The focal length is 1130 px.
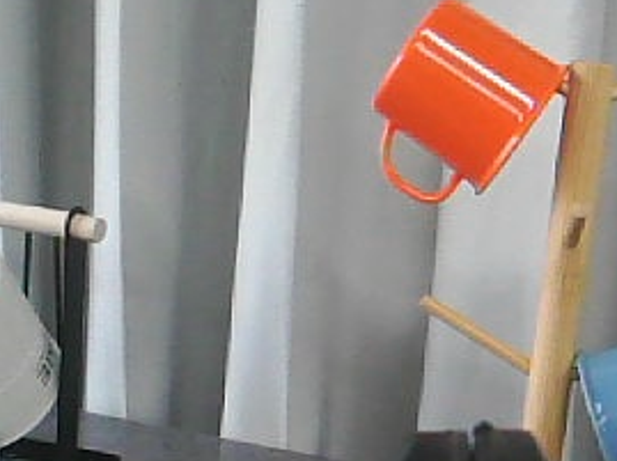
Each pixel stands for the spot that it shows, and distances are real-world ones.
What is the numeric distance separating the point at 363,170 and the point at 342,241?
0.164 ft

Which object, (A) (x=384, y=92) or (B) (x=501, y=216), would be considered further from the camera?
(B) (x=501, y=216)

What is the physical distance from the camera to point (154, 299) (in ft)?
2.643

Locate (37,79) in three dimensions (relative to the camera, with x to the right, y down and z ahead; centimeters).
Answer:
(-18.6, -10.5, 82.7)

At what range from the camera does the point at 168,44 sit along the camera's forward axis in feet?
2.540

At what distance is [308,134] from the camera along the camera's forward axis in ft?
2.356

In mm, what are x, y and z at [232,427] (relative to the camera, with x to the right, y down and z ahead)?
(-51, 135, 787)

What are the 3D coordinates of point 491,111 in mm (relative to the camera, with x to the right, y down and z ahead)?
(82, -54, 501)

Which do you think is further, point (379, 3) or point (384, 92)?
point (379, 3)

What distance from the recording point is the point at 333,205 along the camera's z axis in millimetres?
739

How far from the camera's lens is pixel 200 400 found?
0.818 m

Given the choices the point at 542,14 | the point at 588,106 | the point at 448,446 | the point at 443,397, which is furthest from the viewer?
the point at 443,397

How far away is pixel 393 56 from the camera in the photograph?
0.719 meters

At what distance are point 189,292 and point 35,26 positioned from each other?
21.1 centimetres

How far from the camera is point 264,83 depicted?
2.353 feet

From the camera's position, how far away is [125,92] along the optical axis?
2.532ft

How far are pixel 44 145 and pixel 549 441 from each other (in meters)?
0.454

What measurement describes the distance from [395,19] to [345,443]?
0.948 feet

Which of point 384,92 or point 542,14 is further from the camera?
point 542,14

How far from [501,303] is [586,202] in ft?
0.694

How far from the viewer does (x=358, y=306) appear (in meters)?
0.762

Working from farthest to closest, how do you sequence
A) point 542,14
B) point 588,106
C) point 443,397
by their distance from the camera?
point 443,397
point 542,14
point 588,106

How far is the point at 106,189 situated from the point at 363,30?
211 millimetres
